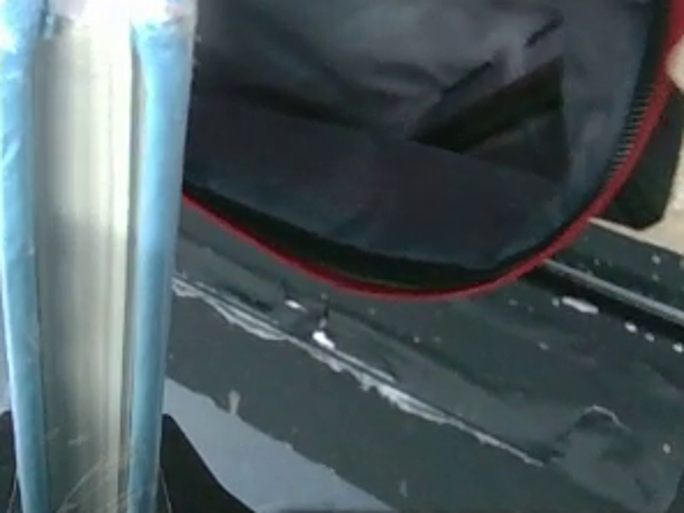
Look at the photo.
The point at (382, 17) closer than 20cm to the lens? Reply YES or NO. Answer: NO
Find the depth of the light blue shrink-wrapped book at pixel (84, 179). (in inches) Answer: 2.6
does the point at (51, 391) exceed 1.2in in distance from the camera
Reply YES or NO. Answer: YES
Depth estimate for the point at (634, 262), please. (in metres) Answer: 0.336
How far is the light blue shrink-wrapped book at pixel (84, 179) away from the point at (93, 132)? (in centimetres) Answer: 0.4
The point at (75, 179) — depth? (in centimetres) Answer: 6.5
